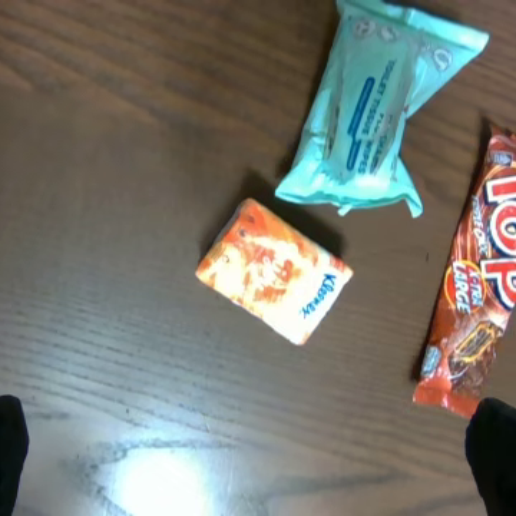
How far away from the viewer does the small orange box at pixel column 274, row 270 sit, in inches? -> 10.1 inches.
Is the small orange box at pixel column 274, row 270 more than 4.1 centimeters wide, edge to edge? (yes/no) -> Yes.
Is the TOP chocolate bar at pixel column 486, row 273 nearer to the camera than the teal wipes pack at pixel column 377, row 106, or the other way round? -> The teal wipes pack.
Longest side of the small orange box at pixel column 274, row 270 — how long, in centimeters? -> 7.3 centimeters.
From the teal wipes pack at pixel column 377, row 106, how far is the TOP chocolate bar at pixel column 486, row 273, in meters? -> 0.127 meters.
